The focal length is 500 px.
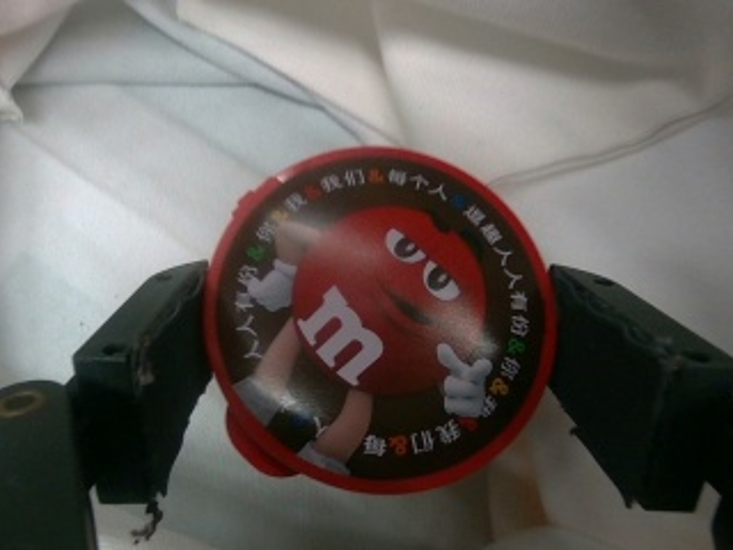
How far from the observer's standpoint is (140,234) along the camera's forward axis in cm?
16.3

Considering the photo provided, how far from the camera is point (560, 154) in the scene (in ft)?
0.43

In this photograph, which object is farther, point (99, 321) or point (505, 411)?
point (99, 321)

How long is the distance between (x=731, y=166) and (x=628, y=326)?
0.06m

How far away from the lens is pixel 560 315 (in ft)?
0.30

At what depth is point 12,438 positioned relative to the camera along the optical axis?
5.4 centimetres

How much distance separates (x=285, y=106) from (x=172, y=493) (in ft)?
0.44

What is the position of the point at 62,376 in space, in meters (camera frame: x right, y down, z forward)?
(-0.094, 0.032, 0.147)

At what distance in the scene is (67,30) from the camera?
163 mm

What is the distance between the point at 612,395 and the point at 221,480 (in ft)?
0.37

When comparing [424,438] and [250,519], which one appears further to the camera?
[250,519]

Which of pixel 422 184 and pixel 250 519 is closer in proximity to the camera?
pixel 422 184

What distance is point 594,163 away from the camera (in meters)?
0.13

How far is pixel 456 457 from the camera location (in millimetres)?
84

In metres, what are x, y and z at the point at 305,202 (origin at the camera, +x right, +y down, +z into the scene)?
(-0.011, -0.013, 0.089)

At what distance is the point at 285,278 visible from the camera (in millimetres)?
87

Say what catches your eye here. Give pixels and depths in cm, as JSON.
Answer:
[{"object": "white tote bag", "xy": [72, 173], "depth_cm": 16.5}]

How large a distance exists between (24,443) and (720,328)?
0.433 ft
